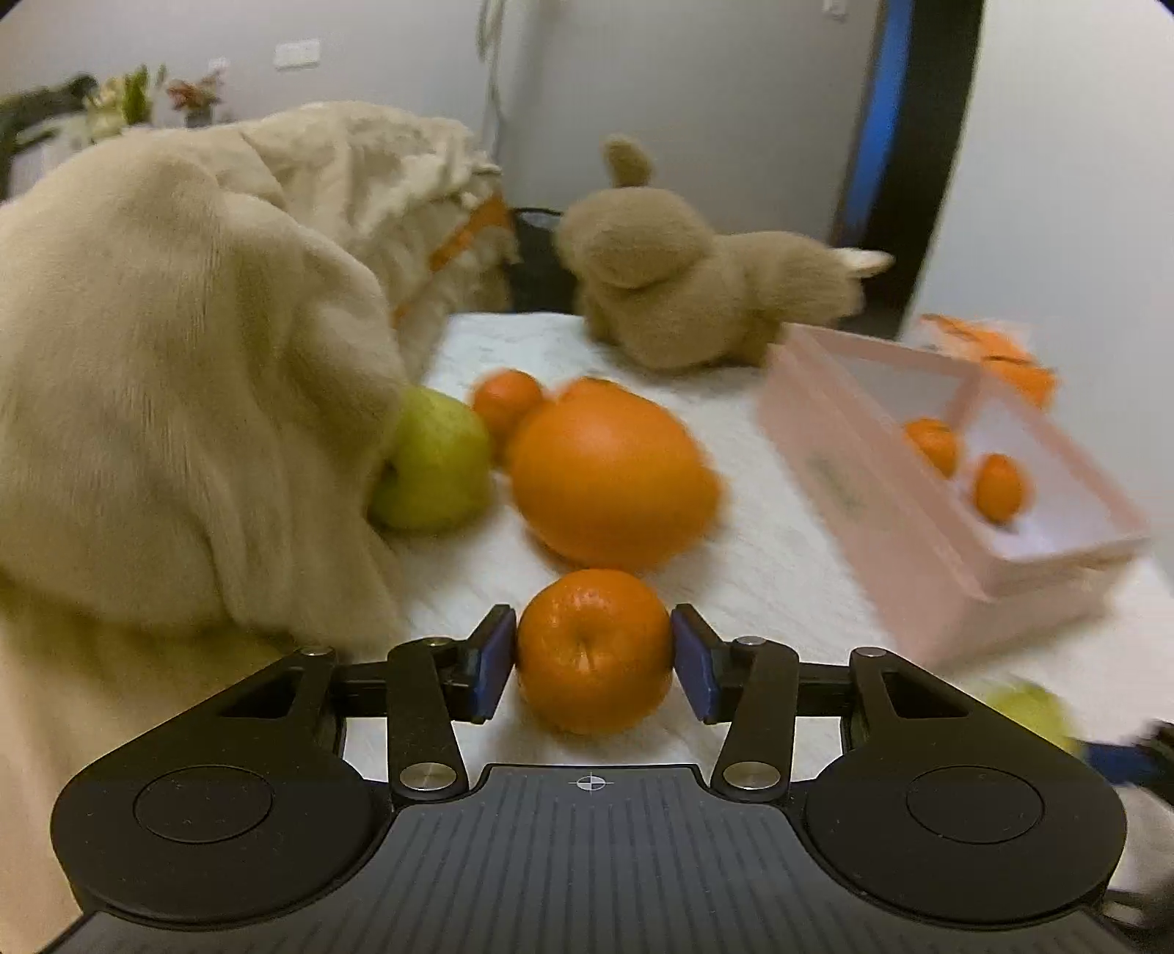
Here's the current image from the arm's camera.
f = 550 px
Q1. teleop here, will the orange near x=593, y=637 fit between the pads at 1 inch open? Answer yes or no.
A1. no

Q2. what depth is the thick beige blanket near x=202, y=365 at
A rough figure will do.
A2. 4 inches

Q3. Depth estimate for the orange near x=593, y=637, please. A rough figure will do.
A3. 5 inches

